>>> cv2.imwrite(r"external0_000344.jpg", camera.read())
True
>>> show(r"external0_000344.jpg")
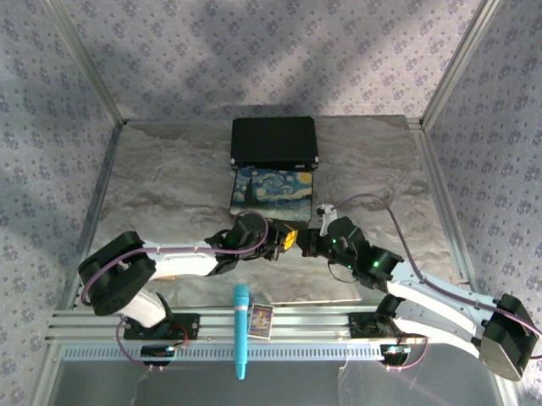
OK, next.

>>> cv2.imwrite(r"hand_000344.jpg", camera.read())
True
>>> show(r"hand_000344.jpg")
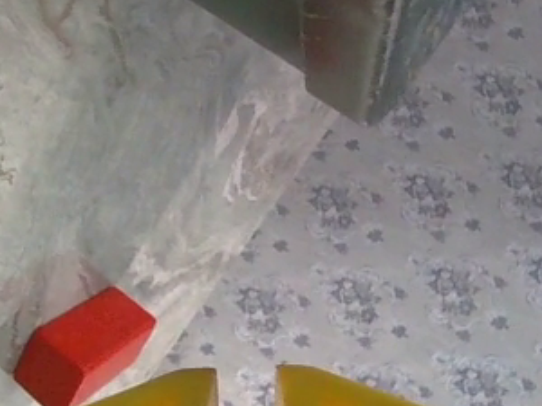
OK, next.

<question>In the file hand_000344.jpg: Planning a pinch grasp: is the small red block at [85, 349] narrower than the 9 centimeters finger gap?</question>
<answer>Yep</answer>
